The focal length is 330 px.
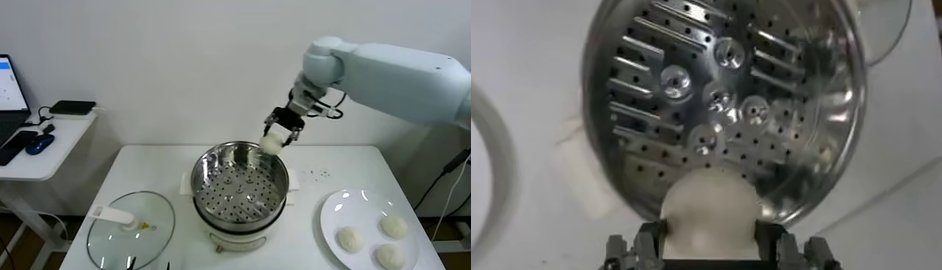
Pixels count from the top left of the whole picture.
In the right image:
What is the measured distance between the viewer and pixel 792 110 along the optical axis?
1.354 ft

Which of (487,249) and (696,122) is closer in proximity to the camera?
(696,122)

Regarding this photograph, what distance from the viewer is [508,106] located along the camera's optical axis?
439mm

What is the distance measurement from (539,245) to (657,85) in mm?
306

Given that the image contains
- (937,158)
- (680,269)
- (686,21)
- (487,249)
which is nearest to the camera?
(680,269)

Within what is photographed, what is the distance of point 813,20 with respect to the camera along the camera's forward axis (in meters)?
0.376

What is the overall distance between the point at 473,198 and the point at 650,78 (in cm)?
29.9

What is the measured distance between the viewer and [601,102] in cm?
33.5

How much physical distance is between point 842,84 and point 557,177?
39.5 cm

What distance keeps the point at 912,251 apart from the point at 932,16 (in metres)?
0.467

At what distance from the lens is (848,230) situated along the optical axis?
64.3 cm

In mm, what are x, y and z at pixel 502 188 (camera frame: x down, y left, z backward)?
(74, 281, -444)

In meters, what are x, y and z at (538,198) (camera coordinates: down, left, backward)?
(0.091, 0.240, -0.461)

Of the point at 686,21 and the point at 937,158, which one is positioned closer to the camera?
the point at 686,21

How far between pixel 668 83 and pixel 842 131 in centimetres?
20.0

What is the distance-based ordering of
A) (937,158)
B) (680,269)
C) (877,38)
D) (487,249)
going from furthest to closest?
(937,158) → (877,38) → (487,249) → (680,269)

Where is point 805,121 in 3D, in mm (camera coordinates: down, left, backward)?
(-17, -122, -418)

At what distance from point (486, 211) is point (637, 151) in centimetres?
25.5

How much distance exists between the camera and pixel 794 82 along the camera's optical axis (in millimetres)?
408

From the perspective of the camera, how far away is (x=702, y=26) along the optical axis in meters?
0.367

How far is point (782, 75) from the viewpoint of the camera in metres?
0.403

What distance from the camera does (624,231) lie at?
50.7 centimetres

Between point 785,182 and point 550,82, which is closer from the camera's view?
point 785,182
